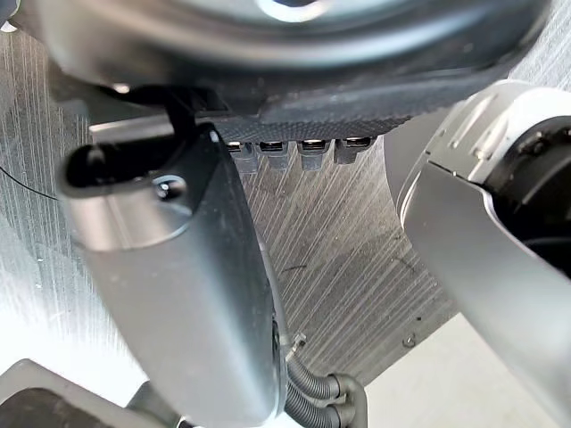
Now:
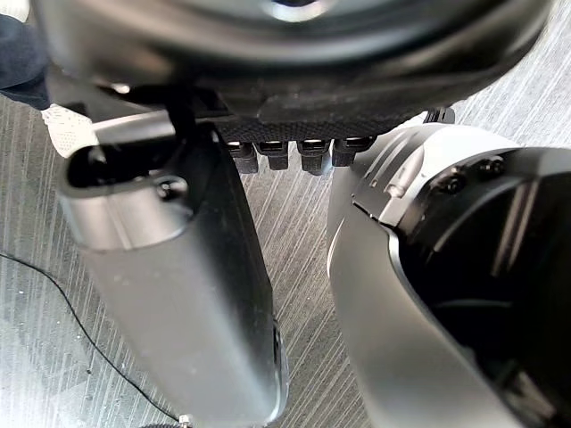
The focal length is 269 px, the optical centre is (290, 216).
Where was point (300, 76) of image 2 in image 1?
on the gripper
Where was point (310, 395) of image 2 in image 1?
[334, 319]
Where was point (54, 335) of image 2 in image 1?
hidden
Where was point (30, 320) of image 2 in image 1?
hidden
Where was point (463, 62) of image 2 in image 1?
on the gripper
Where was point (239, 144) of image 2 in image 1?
on the gripper
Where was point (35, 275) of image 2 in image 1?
hidden
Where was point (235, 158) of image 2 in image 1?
on the gripper
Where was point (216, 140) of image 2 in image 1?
on the gripper
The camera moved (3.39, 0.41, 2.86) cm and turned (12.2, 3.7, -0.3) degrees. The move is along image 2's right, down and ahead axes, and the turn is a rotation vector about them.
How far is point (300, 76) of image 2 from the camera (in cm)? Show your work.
In image 1: it moves with the camera, so can't triangulate
Depth ≈ 4.8 cm
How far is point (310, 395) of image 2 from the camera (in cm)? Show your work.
In image 1: (334, 319)
Lens distortion: small
Corrected for the turn = (334, 319) rotated by (-12.2, -3.7, 0.3) degrees = (320, 391)
Disparity in x = 320 − 310 = 10 px
Pixels from centre = 320 − 290 = 30 px
Depth = (focal length × move right − pixels from centre × move ahead) ÷ disparity = (269 × 3.39 − 30 × 2.86) ÷ 10 = (911.91 − 85.8) ÷ 10 = 826.11 ÷ 10 = 82.6 cm
